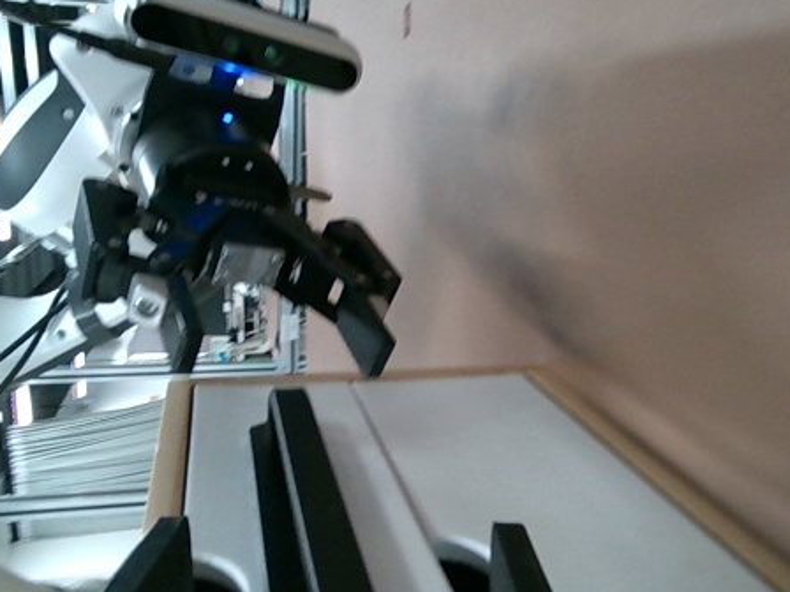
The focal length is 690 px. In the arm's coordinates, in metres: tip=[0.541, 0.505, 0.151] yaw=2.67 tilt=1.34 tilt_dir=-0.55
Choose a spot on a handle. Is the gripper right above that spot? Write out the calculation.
Handle: at (323, 555)
Where the gripper would land: (343, 548)
Error right in the image ≈ -0.003 m
Error up in the image ≈ -0.001 m
Image right, in the arm's axes = (cos(yaw), sin(yaw)) = (cos(2.67), sin(2.67)) = (-0.891, 0.454)
Image up, in the arm's axes = (-sin(yaw), cos(yaw)) = (-0.454, -0.891)
Move = error right * image right + error up * image up = -0.003 * (-0.891, 0.454) + (-0.001) * (-0.454, -0.891) = (0.003, 0.000) m
Target = tip + move = (0.541, 0.505) + (0.003, 0.000) = (0.544, 0.505) m
Distance to move = sqrt(0.003^2 + 0.000^2) = 0.003 m
Lined up (within 0.02 m)? 0.003 < 0.02, so yes
